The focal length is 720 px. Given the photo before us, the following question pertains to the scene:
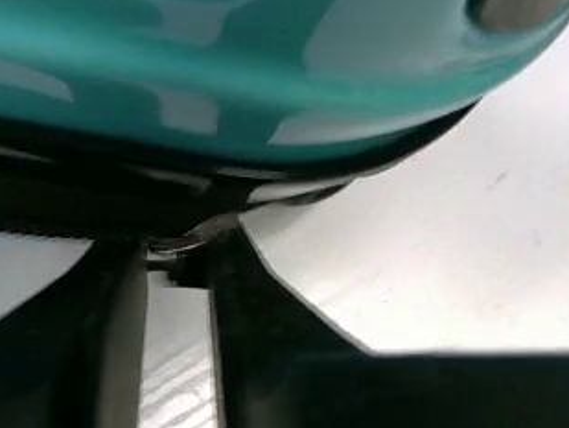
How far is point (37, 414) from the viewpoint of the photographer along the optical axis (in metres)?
0.052

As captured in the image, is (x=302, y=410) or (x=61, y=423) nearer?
(x=302, y=410)

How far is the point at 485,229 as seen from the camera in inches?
11.81

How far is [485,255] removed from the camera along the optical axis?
29.8 centimetres

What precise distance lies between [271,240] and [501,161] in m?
0.115

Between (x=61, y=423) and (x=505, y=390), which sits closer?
(x=505, y=390)

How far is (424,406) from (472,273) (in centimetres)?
26.8

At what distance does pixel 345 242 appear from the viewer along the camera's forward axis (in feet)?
0.880

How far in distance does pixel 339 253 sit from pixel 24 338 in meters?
0.190

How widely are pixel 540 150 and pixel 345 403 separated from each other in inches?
12.21

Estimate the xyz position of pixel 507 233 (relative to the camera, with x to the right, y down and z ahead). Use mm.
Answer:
(90, 7, 305)

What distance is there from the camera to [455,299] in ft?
0.943

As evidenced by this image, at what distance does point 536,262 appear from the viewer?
310mm

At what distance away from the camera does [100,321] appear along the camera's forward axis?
89mm

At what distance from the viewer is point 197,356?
0.768 ft

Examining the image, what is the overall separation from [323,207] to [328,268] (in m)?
0.022

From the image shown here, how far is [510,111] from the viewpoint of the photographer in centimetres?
31.8

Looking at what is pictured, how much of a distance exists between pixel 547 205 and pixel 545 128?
0.035 meters

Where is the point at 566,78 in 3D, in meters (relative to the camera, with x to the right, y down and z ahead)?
(0.128, -0.062, 0.338)

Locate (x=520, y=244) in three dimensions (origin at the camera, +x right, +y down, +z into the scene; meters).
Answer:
(0.096, 0.012, 0.308)

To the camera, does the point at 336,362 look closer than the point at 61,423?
Yes
